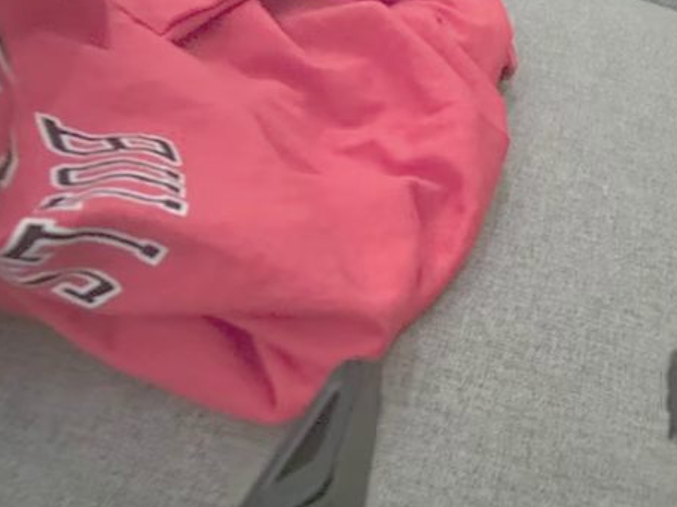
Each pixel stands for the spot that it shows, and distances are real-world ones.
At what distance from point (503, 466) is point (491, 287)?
0.174 feet

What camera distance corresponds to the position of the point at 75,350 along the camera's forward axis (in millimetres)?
177

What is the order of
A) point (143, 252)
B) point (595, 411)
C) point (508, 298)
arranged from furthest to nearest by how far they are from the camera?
point (508, 298)
point (595, 411)
point (143, 252)

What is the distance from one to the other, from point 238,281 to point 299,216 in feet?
0.078

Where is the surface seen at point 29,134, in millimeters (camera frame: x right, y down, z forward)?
(-57, -22, 156)

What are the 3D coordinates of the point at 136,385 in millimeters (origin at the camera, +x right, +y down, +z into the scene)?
(-43, 29, 170)

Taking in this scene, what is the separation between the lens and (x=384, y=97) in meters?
0.227

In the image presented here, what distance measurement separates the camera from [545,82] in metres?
0.275

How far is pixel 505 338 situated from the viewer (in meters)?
0.182

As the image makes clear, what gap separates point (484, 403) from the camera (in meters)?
0.168

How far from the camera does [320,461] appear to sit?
8.7cm

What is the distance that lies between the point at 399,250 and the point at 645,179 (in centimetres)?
10.6

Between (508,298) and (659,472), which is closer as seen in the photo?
(659,472)

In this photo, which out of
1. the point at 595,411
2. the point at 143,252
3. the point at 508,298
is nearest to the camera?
the point at 143,252

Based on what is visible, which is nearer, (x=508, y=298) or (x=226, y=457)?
(x=226, y=457)

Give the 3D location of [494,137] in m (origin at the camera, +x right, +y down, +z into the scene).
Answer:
(0.045, -0.034, 0.211)

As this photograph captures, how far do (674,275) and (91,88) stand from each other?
6.13 inches

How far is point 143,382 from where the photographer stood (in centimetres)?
17.1

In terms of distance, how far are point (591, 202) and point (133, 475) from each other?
150mm

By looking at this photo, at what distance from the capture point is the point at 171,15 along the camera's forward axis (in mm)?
229

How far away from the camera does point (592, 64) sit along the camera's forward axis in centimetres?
29.3

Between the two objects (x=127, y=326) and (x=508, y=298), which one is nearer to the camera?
(x=127, y=326)

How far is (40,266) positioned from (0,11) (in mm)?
55
